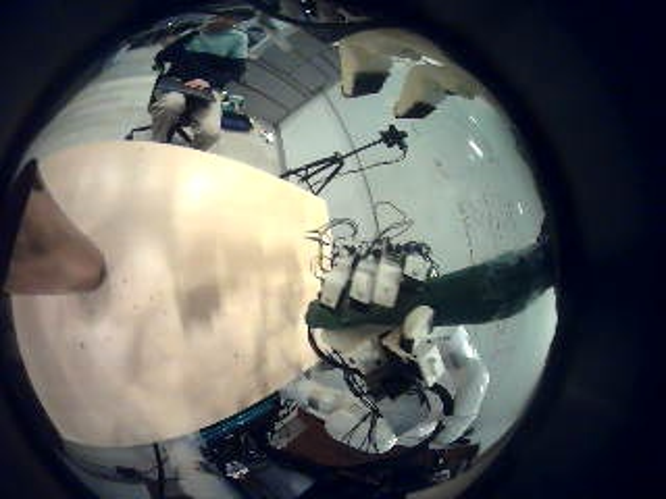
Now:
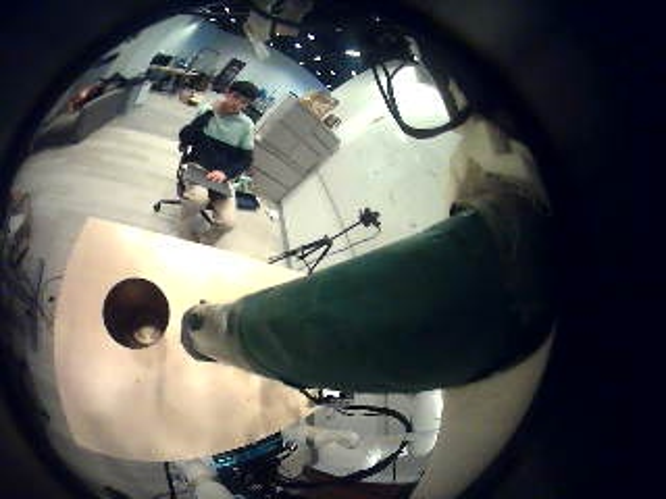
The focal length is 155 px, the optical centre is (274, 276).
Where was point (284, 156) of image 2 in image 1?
[285, 76]
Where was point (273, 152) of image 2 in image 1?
[272, 71]
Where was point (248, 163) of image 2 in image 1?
[239, 72]
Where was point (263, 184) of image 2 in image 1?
[258, 103]
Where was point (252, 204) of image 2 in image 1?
[244, 126]
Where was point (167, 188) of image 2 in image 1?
[142, 117]
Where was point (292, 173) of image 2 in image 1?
[294, 94]
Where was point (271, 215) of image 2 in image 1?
[267, 138]
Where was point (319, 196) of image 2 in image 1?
[326, 117]
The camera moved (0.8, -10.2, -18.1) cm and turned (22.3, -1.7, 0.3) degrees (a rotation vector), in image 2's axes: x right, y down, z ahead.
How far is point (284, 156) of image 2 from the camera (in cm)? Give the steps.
In image 1: (285, 76)
Lens distortion: too large to triangulate
Estimated depth ≈ 170.7 cm
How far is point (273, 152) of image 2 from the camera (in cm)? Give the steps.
In image 1: (272, 71)
Lens distortion: too large to triangulate
Estimated depth ≈ 165.4 cm
